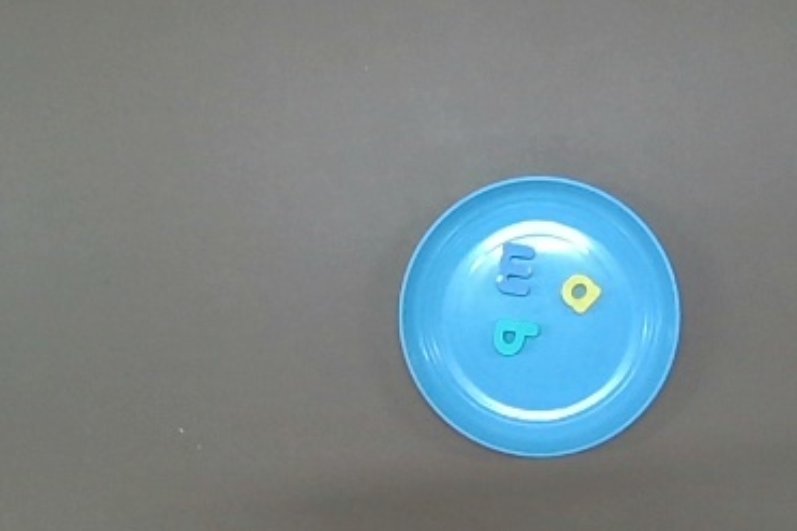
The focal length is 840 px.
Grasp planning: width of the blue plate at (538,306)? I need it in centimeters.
19.7 cm.
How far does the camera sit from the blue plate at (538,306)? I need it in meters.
0.604 m.
